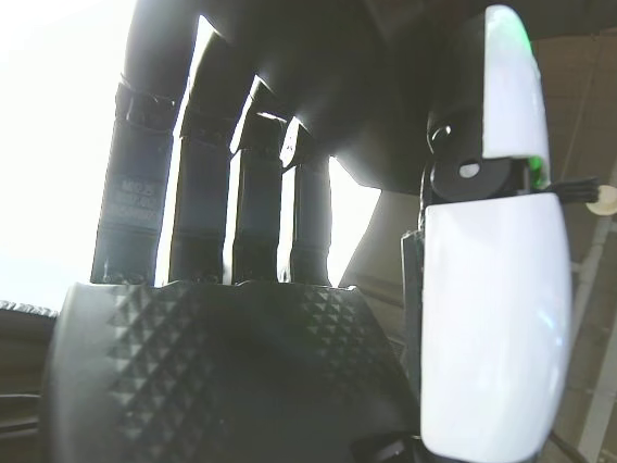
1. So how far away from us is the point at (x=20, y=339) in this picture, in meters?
0.341 m
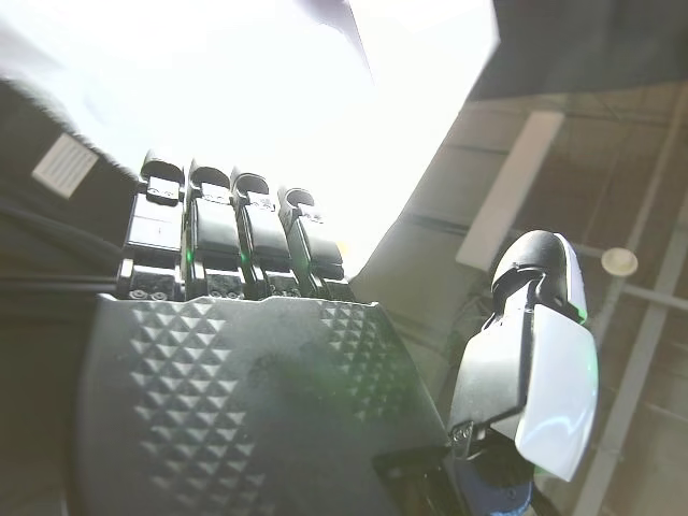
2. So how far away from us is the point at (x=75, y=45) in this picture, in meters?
0.329 m
